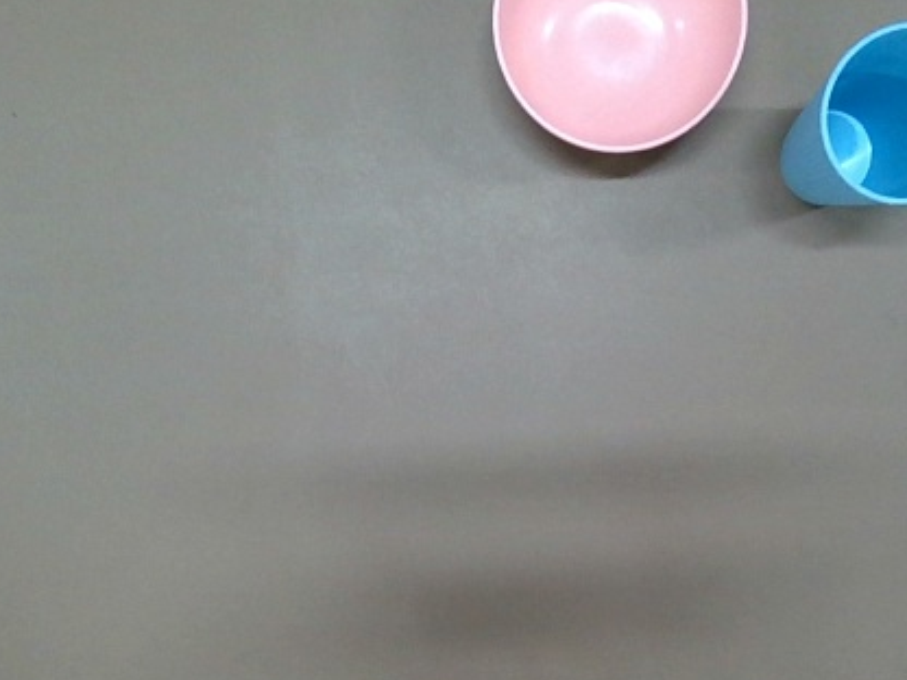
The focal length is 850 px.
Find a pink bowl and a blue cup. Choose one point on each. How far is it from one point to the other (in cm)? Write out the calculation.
Pink bowl: at (615, 33), depth: about 49.0 cm
Blue cup: at (897, 127), depth: about 47.5 cm
Difference across the image: about 16.9 cm
Depth difference = 49.0 - 47.5 = 1.5 cm
Total distance = sqrt(difference across the image^2 + depth difference^2) = sqrt(16.9^2 + 1.5^2) = 17.0 cm
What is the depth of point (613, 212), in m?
0.519
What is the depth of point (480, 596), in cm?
55.7
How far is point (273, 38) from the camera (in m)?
0.506
